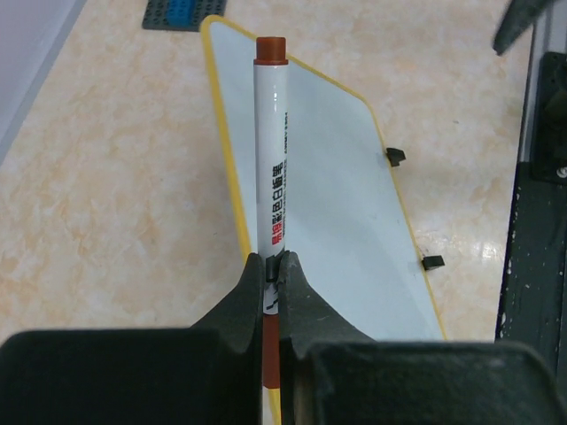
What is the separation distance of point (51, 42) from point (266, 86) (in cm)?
65.7

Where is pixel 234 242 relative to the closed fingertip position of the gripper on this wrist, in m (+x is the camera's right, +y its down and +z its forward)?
(-0.061, 0.019, 0.348)

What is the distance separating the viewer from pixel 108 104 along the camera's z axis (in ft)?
1.862

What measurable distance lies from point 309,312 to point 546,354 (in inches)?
18.93

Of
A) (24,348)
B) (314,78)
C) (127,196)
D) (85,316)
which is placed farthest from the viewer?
(127,196)

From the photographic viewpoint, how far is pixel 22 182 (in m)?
0.536

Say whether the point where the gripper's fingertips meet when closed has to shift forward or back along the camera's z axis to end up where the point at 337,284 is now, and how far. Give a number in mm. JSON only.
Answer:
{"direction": "forward", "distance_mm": 160}

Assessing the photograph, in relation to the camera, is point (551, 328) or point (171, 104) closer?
point (551, 328)

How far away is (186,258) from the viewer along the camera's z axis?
49.4 centimetres

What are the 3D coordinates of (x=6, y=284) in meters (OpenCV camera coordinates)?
(-0.368, 0.096, 0.494)

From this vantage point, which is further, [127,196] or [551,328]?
[127,196]

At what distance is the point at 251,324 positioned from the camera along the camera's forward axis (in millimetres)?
80

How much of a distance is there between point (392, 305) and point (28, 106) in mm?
593

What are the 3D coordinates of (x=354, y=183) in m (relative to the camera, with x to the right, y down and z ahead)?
(0.075, -0.030, 0.405)

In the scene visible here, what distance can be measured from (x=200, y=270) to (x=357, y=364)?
0.474 meters

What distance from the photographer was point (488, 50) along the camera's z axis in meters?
0.566

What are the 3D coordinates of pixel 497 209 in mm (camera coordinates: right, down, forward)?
(275, -4, 496)

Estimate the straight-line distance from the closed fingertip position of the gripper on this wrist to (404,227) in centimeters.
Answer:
35.6

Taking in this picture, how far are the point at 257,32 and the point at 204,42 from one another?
0.324 meters

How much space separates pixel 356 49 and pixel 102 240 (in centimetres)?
45.8

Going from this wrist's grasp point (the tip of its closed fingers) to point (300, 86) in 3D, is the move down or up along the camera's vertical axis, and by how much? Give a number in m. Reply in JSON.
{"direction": "up", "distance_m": 0.148}

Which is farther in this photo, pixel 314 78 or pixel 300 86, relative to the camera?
pixel 314 78

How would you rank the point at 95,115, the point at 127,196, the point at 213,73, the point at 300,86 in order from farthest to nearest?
the point at 95,115 → the point at 127,196 → the point at 300,86 → the point at 213,73

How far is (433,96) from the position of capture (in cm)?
54.9

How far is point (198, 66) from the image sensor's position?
580mm

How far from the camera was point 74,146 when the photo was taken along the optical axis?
550mm

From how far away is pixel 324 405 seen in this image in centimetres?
3.3
